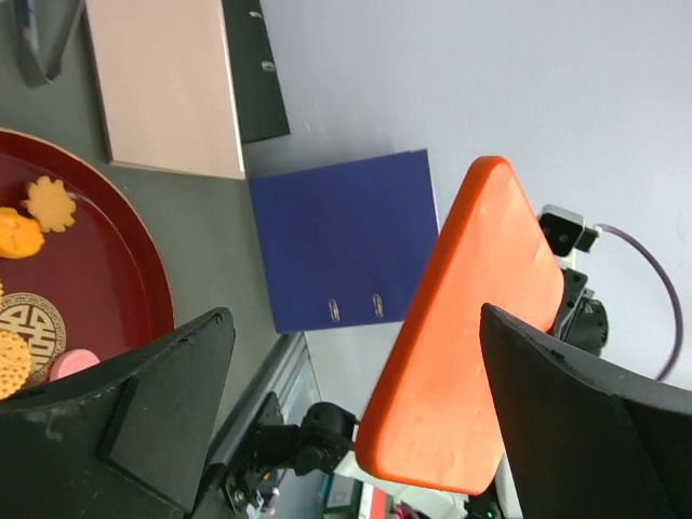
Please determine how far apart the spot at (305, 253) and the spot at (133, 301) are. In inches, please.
About 14.1in, straight-line.
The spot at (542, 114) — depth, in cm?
The camera is 71.4cm from the spot at (542, 114).
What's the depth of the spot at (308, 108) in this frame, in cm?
It's roughly 77.6cm from the lens.
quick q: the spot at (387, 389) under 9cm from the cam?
No
